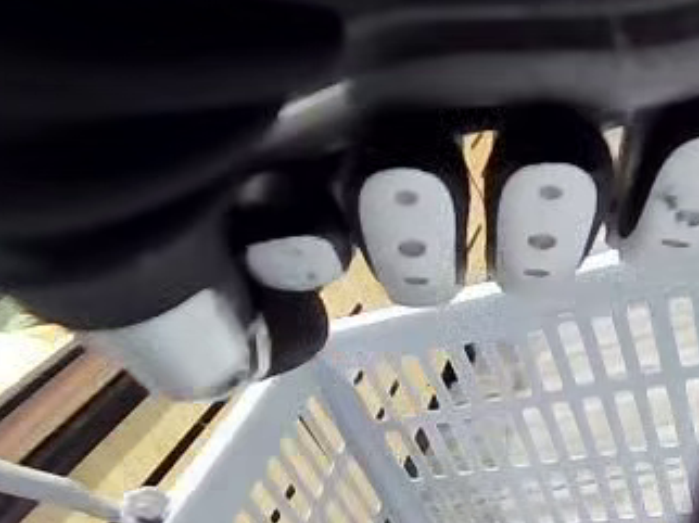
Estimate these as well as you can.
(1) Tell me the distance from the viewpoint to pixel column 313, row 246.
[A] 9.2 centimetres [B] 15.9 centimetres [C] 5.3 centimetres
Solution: A
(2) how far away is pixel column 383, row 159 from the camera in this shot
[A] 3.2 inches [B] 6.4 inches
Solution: A
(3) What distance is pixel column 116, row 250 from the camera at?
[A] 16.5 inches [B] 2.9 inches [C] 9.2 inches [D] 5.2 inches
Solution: B
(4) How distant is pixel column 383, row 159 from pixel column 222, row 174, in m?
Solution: 0.020 metres
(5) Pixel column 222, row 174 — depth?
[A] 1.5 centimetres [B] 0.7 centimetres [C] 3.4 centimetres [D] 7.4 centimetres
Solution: D
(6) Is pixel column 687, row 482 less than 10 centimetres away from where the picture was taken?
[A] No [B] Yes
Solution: A
